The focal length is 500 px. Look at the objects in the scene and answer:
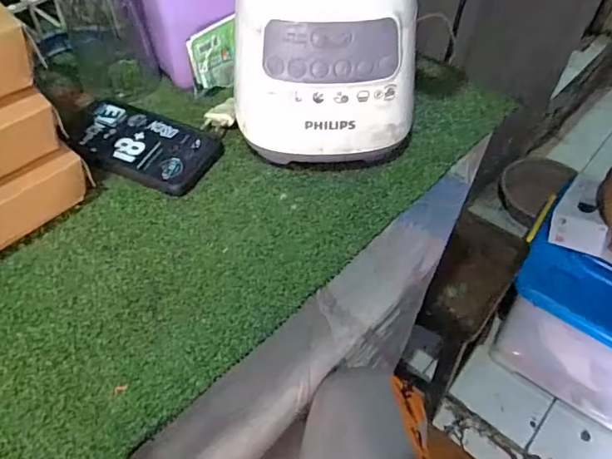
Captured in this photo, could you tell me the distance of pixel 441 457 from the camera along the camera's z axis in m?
0.984

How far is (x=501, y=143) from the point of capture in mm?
1794

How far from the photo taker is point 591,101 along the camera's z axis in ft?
7.296

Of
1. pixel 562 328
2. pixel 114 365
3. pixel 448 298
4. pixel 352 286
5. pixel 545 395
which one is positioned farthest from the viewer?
pixel 545 395

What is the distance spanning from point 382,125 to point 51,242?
0.283m

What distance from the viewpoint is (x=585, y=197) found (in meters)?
1.170

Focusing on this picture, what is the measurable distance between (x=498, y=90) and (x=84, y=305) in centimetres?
115.2

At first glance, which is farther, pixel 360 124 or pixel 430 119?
pixel 430 119

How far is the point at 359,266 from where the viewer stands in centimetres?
61.4

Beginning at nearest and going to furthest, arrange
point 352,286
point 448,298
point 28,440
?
point 28,440 < point 352,286 < point 448,298

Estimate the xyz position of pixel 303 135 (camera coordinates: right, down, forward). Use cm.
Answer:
(-0.2, -7.8, 41.5)

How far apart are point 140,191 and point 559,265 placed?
3.323 ft

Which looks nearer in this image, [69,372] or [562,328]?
[69,372]

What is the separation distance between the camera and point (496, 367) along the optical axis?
1.383 meters

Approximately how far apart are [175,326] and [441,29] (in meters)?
0.633

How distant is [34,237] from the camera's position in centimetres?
39.9

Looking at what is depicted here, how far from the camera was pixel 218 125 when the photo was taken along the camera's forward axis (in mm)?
480

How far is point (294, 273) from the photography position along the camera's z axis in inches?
15.13

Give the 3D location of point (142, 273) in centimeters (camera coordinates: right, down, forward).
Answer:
(-12.4, 3.3, 38.0)

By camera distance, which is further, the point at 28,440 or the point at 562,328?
the point at 562,328

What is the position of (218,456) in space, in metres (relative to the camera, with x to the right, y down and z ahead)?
(-0.078, 0.202, 0.444)

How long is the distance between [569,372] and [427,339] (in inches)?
13.94

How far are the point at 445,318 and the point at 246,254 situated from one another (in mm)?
717
